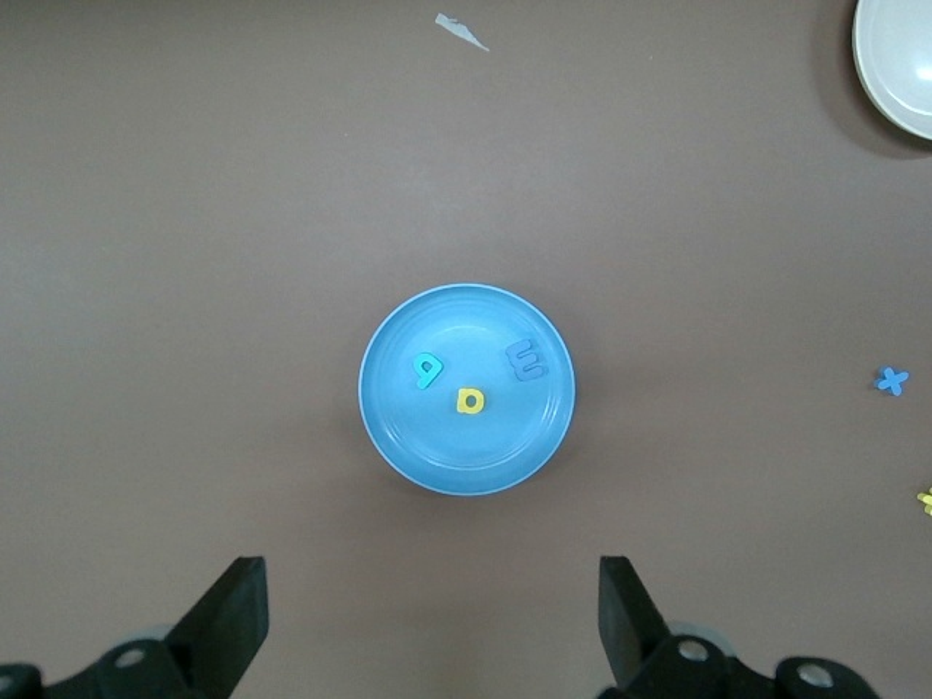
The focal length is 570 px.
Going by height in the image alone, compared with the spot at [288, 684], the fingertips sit higher.
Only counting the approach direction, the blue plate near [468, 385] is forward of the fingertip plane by 37.0 cm.
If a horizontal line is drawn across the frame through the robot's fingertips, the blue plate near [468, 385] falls above it.
